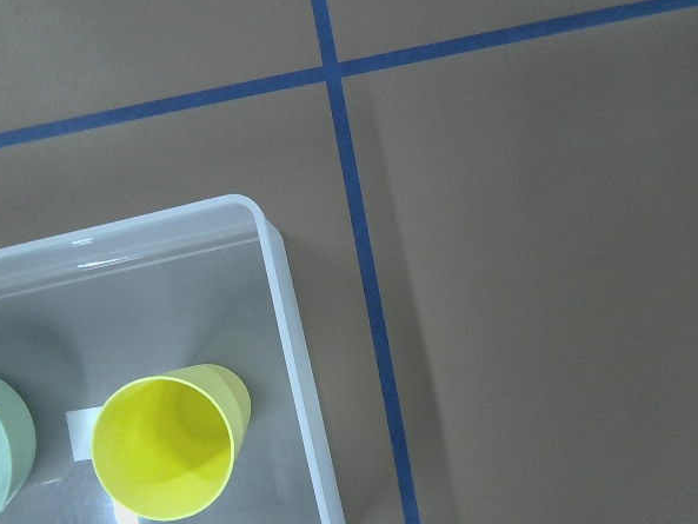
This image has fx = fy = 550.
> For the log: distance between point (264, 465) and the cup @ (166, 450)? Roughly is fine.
69 mm
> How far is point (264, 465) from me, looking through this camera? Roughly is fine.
365 mm
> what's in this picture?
a white tray holding a yellow cup and a partly visible pale green one sits on a grey-brown surface marked with crossing blue lines.
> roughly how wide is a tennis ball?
about 6.7 cm
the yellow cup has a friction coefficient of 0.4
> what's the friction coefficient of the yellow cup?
0.4
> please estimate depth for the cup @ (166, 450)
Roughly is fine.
328 mm
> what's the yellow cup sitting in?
the yellow cup is in a white tray with raised sides.
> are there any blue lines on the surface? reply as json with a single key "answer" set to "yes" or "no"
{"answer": "yes"}
